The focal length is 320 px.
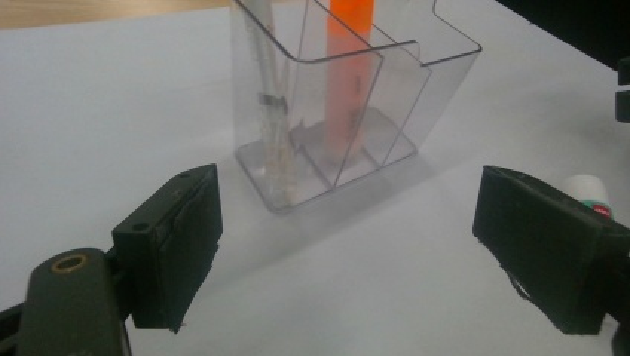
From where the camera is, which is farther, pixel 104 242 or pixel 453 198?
pixel 453 198

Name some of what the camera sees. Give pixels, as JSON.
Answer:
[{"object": "clear organizer", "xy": [357, 104]}]

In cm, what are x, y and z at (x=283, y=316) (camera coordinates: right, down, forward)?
(-1.5, 6.7, 15.6)

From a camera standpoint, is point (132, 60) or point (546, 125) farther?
point (546, 125)

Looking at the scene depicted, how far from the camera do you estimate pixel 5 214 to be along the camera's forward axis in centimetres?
16.4

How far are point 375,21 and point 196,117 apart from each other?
0.447 ft

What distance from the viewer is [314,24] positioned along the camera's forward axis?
16.2 centimetres

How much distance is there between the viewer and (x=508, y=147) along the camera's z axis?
0.271 meters

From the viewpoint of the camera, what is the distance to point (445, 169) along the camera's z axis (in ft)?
0.789

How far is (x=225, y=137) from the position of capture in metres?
0.223

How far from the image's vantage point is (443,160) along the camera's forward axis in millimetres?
246

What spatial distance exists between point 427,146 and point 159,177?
193 millimetres

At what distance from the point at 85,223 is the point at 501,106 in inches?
13.60

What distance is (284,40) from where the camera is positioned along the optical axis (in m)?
0.168

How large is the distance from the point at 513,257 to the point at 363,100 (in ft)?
0.298

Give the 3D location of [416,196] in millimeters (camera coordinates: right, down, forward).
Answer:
(69, 12, 219)

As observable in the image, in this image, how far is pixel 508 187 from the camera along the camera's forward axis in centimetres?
8.4

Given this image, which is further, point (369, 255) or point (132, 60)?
point (132, 60)
